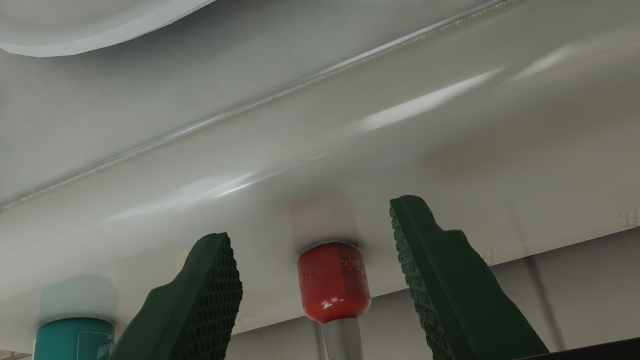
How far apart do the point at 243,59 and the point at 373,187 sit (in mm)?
81

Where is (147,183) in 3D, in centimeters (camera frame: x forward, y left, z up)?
(21.7, 7.0, -0.1)

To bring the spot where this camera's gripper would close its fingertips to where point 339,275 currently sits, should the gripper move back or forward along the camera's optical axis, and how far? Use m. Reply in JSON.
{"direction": "forward", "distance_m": 0.056}

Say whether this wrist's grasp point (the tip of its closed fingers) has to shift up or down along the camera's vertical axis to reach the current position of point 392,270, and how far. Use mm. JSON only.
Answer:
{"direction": "down", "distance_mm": 29}

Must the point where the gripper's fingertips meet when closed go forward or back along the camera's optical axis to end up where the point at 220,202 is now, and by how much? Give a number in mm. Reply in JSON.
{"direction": "forward", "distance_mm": 25}

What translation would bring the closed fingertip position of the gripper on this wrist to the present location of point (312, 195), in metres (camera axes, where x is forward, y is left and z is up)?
(0.023, 0.001, 0.017)

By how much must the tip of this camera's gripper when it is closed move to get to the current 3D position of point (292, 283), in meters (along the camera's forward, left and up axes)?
(0.114, 0.013, -0.035)

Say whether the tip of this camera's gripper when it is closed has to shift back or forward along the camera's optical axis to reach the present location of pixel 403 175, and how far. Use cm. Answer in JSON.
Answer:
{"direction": "forward", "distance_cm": 2.0}

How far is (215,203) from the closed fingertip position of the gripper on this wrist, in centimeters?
4.9

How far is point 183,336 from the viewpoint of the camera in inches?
4.83

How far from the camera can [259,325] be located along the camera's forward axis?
0.368 metres

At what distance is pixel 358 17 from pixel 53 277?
0.177m

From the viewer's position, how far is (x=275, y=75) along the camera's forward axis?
22.1 cm

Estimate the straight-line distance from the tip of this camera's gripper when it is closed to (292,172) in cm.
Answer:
3.1

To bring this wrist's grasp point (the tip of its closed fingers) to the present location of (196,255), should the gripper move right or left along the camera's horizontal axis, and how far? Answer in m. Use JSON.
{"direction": "left", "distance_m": 0.036}

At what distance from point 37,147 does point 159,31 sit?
85 millimetres

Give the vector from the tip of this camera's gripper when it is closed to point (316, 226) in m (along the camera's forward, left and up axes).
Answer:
(0.050, 0.000, 0.003)

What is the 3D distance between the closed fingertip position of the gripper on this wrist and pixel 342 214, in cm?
4.5

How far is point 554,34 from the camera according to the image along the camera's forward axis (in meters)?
0.170

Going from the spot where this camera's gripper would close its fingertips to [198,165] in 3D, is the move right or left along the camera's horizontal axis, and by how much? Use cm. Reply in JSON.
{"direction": "left", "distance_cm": 4.6}
